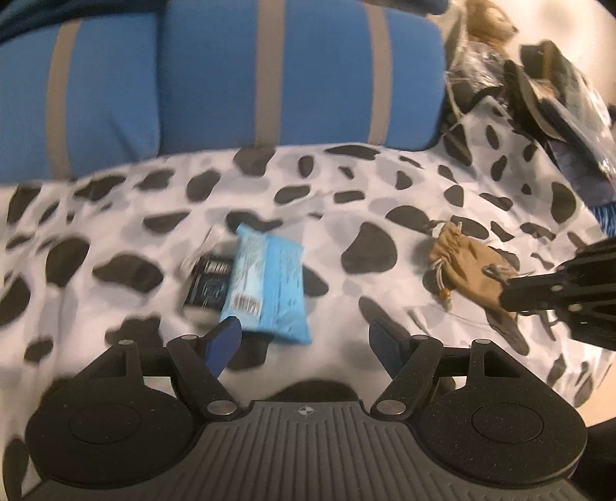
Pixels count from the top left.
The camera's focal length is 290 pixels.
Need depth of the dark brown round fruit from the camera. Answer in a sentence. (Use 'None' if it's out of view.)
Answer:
None
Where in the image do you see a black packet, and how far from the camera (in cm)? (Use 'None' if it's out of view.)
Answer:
x=208, y=285, 24.7 cm
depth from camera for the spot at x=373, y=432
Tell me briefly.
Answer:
5.2 cm from the camera.
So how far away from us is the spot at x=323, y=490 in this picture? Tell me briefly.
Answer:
3.7 cm or so.
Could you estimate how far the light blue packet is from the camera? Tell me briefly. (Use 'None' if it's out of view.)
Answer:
Somewhere near 25.3 cm.
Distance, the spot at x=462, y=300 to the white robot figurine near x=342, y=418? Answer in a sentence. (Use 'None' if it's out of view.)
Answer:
None
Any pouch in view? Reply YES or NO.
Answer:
YES
